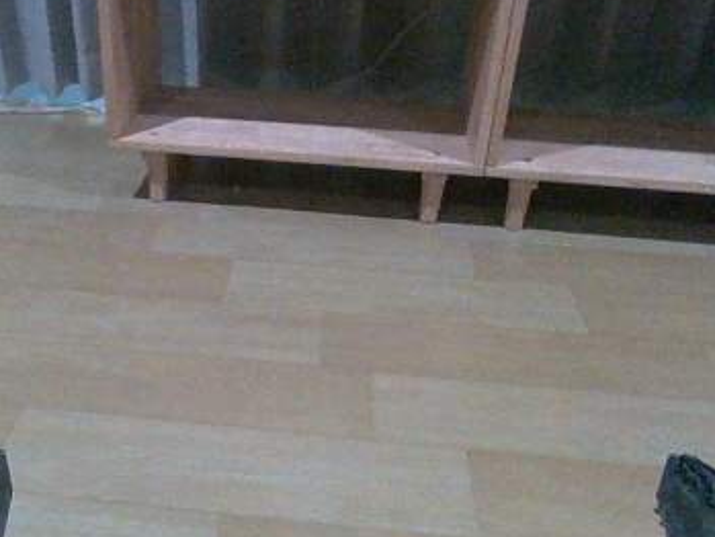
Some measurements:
true distance pixel column 474, row 320 to pixel column 85, row 314	51 cm
pixel column 474, row 320 depth value	110 cm
pixel column 85, row 314 distance from viewpoint	104 cm
pixel column 119, row 72 to pixel column 9, row 365 dist	54 cm
farthest of pixel column 119, row 72 and pixel column 490, row 453	pixel column 119, row 72
d_depth(pixel column 130, row 136, pixel column 9, row 365)	38 cm
depth to pixel column 322, row 417	91 cm
